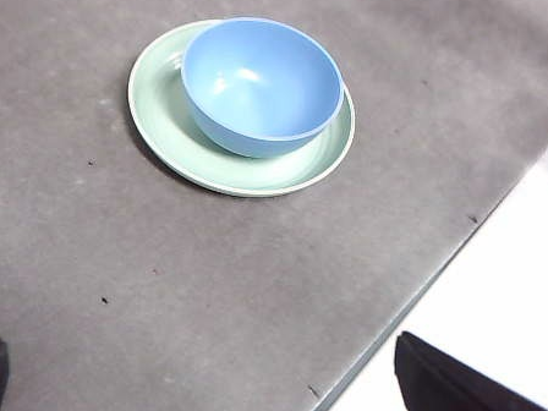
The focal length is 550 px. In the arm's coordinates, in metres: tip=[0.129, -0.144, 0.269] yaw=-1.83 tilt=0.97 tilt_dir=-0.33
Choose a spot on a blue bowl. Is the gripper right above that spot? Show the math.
Blue bowl: pixel (263, 87)
Where the gripper would land: below the image
Offset right in the image: about 0.078 m
Offset up in the image: about 0.347 m
Image right, in the arm's axes = (cos(yaw), sin(yaw)) = (cos(-1.83), sin(-1.83)) = (-0.256, -0.967)
Image up, in the arm's axes = (-sin(yaw), cos(yaw)) = (0.967, -0.256)
Move = offset right * image right + offset up * image up = 0.078 * (-0.256, -0.967) + 0.347 * (0.967, -0.256) = (0.316, -0.164) m
Target = tip + move = (0.129, -0.144) + (0.316, -0.164) = (0.445, -0.308) m
Distance to move = sqrt(0.316^2 + (-0.164)^2) = 0.356 m
Lined up (within 0.02 m)? 0.356 >= 0.02, so no
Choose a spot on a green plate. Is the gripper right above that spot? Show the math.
Green plate: pixel (171, 133)
Where the gripper would land: below the image
Offset right in the image: about -0.005 m
Offset up in the image: about 0.285 m
Image right, in the arm's axes = (cos(yaw), sin(yaw)) = (cos(-1.83), sin(-1.83)) = (-0.256, -0.967)
Image up, in the arm's axes = (-sin(yaw), cos(yaw)) = (0.967, -0.256)
Move = offset right * image right + offset up * image up = -0.005 * (-0.256, -0.967) + 0.285 * (0.967, -0.256) = (0.277, -0.068) m
Target = tip + move = (0.129, -0.144) + (0.277, -0.068) = (0.406, -0.212) m
Distance to move = sqrt(0.277^2 + (-0.068)^2) = 0.285 m
Lined up (within 0.02 m)? 0.285 >= 0.02, so no
